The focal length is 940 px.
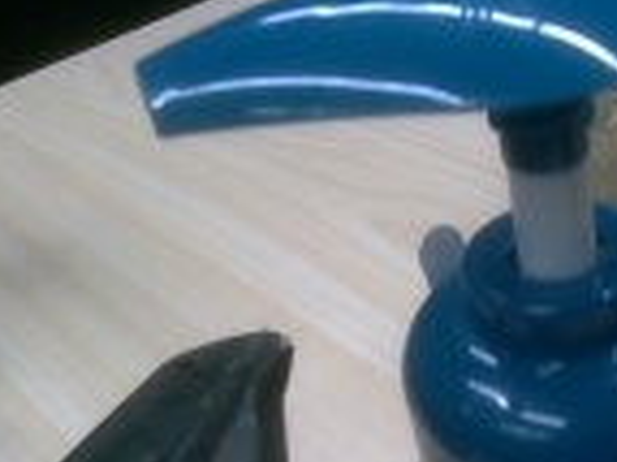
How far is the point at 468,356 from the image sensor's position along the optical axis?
95 millimetres

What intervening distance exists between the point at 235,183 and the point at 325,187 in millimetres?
43

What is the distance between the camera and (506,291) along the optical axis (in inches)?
3.57

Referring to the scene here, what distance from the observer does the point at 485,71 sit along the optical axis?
70 millimetres

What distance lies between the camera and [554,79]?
6.8 centimetres

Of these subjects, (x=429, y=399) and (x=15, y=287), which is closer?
(x=429, y=399)

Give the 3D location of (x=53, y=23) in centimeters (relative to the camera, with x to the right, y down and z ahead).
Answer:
(-26.9, -22.5, 115.2)

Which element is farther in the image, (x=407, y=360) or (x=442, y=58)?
(x=407, y=360)

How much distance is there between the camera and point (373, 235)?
36.1 centimetres

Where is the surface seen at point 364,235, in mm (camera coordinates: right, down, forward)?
(22, 2, 362)

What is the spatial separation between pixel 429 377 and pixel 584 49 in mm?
43

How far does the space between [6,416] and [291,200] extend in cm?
13.5

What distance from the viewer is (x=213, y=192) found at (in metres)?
0.417

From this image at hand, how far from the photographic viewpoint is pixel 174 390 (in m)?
0.087

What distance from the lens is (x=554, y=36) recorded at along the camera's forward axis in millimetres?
69

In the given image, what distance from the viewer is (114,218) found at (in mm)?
421

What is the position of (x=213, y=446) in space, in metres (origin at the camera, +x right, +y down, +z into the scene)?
(-0.008, 0.018, 0.081)

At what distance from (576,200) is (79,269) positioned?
327 mm

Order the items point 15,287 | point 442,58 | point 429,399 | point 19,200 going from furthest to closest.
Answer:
point 19,200 → point 15,287 → point 429,399 → point 442,58

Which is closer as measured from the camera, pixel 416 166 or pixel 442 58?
pixel 442 58

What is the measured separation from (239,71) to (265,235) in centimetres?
30.8

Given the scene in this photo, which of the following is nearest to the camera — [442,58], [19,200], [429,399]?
[442,58]

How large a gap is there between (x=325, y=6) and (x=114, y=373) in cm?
27.4
